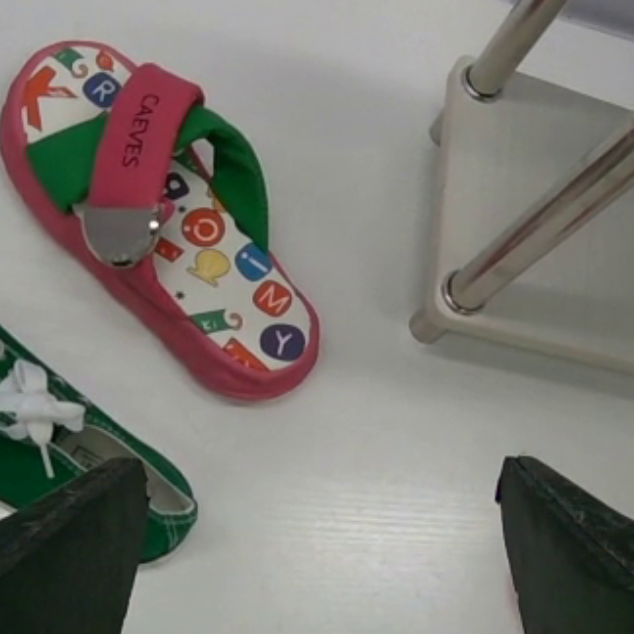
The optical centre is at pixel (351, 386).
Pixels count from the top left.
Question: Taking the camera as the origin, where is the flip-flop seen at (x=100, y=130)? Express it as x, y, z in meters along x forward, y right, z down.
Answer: (0.440, -0.145, -0.148)

